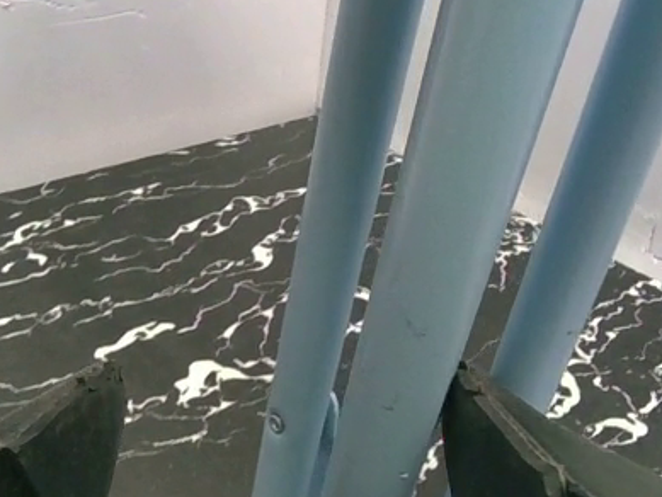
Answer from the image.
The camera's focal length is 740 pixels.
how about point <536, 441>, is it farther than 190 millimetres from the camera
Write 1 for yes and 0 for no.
0

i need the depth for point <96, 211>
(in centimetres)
54.7 centimetres

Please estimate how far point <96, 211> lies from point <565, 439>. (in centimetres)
49.5 centimetres

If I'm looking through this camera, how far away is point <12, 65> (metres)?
0.551 metres

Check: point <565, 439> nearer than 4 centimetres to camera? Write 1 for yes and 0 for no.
0

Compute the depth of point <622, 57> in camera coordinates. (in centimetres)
11.4 centimetres

